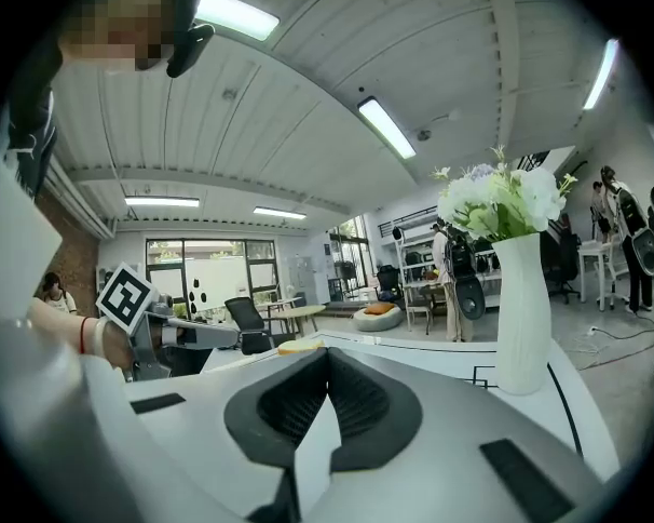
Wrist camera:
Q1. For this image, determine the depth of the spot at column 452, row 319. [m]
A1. 1.552 metres

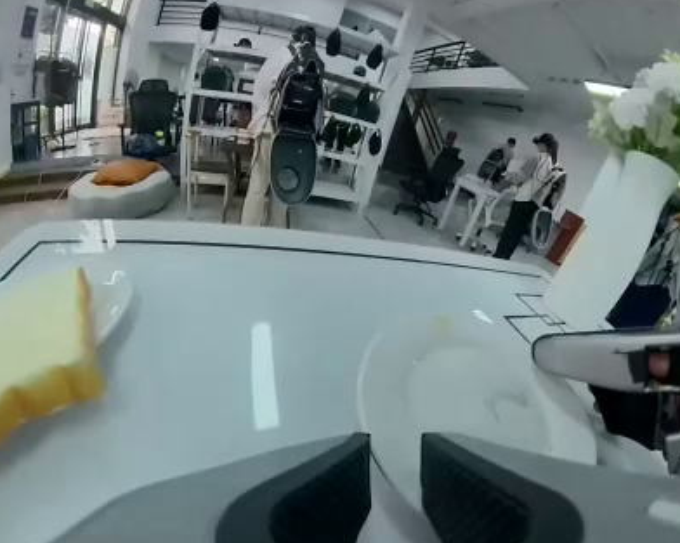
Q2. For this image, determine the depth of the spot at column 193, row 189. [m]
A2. 2.363 metres

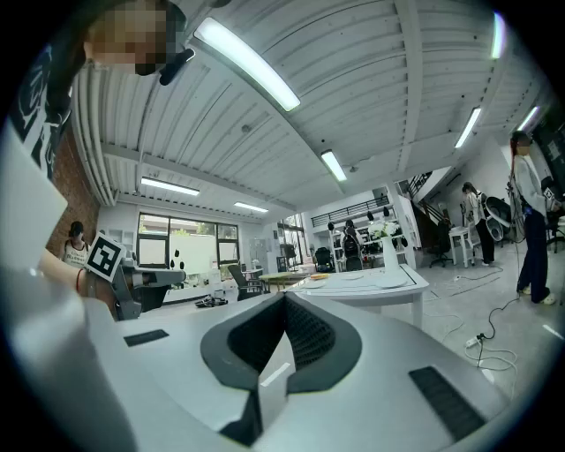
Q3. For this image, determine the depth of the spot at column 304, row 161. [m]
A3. 2.683 metres

